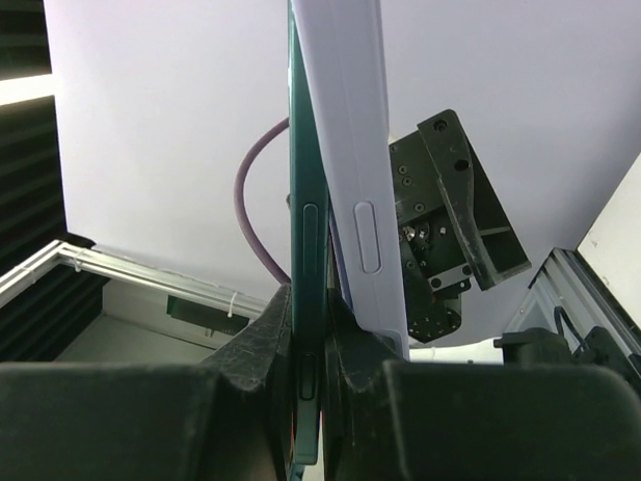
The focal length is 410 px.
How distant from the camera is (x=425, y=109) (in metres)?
0.631

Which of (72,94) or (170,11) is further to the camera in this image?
(72,94)

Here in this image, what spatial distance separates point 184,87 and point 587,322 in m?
0.696

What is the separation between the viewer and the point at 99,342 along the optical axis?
309.8 cm

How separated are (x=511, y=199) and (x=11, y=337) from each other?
114.78 inches

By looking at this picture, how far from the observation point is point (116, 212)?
0.786m

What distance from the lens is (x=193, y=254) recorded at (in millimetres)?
806

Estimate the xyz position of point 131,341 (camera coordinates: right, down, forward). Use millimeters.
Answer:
(-1479, 788, 3168)

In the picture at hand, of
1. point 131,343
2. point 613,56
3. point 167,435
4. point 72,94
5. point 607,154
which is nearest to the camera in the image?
point 167,435

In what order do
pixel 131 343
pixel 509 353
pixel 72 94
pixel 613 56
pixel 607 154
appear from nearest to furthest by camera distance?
pixel 509 353, pixel 613 56, pixel 607 154, pixel 72 94, pixel 131 343

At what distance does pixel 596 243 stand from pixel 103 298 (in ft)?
11.212

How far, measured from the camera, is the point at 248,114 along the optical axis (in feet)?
2.140

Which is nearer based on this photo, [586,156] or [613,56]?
[613,56]

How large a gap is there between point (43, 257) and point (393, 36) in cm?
75.5

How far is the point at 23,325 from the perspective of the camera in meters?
2.530

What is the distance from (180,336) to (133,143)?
2.819 m

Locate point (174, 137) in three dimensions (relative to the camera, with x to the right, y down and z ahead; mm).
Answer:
(-249, -175, 691)

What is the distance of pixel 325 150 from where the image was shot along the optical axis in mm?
78

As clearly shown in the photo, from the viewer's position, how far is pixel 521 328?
74.7 cm

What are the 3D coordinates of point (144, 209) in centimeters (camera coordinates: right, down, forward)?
(-33.4, -5.9, 77.3)

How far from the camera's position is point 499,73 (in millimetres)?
591

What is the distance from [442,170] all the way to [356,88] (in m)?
0.175

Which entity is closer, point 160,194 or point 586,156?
point 586,156
